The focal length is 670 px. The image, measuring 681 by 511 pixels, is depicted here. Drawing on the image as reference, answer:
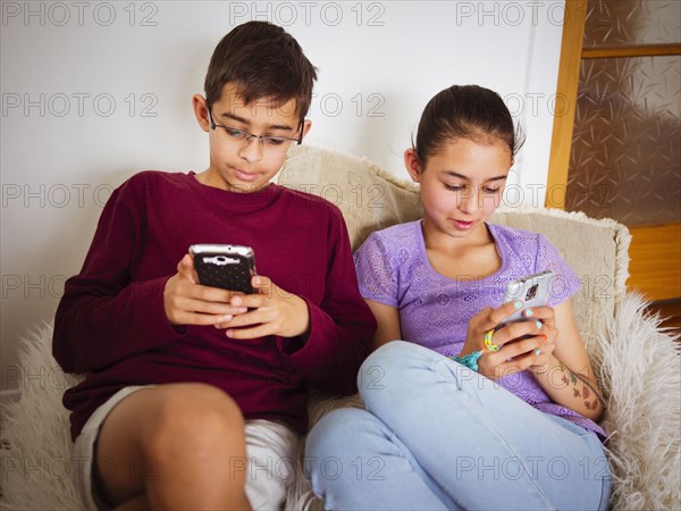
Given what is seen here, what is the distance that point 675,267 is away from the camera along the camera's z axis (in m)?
2.40

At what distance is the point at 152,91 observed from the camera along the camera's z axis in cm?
146

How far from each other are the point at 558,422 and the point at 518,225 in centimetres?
50

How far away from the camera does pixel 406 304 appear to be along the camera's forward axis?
1300mm

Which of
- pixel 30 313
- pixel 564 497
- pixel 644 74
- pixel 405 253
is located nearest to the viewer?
pixel 564 497

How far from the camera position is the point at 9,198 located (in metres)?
1.45

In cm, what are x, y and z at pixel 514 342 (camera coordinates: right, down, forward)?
(28, 14, 108)

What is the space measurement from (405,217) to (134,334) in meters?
0.68

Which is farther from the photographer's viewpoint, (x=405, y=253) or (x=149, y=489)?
(x=405, y=253)

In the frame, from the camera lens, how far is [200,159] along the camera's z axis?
1527mm

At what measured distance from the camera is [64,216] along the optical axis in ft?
4.91

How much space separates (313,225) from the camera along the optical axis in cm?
122

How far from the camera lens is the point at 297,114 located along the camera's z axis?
1.15 m

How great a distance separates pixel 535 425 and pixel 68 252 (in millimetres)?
1068

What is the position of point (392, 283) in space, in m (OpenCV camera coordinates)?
(0.10, 0.05, 1.30)

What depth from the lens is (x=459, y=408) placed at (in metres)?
0.98

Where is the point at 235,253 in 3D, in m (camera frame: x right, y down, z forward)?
(-0.14, 0.00, 0.87)

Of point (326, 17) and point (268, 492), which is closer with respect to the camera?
point (268, 492)

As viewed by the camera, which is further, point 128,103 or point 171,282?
point 128,103

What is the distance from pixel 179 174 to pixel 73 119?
389mm

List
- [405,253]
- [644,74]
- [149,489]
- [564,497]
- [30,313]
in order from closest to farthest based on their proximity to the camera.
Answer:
[149,489] → [564,497] → [405,253] → [30,313] → [644,74]

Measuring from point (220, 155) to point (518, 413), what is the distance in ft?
2.08

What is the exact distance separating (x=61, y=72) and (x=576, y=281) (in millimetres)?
1128
